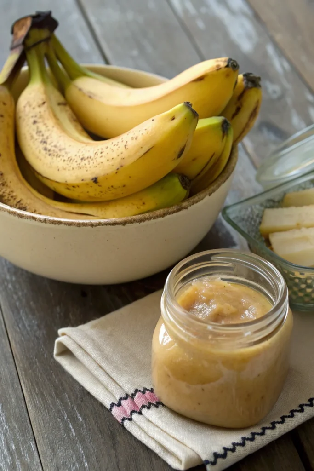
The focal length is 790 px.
Which one is closer up, the banana at (149, 100) or the glass jar at (219, 349)? the glass jar
Which one is closer up, the surface at (221, 76) or the beige puree at (217, 362)? the beige puree at (217, 362)
What is the distance between the camera and the jar mouth at (226, 274)? In centimetres, please. 49.2 cm
How far is the jar mouth at (226, 274) located from the banana at (149, 100)? In centimetres, please. 14.1 cm
does the surface at (220, 265) exceed 30 cm in distance from the camera
Answer yes or no. yes
